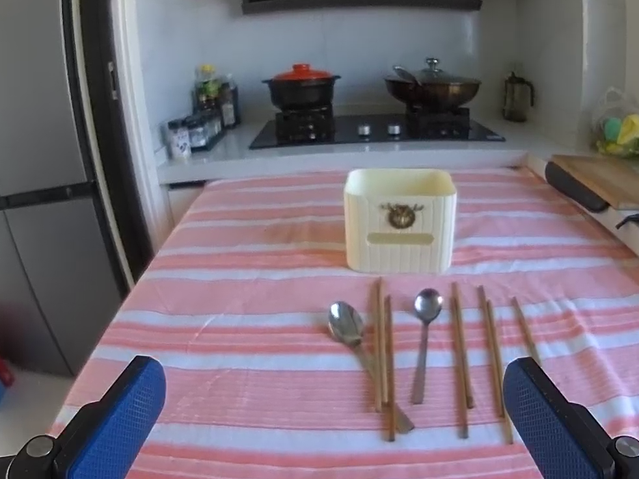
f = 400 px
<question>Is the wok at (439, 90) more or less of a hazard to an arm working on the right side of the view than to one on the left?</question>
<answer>More</answer>
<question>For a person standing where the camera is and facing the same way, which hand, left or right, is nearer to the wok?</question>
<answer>Right</answer>
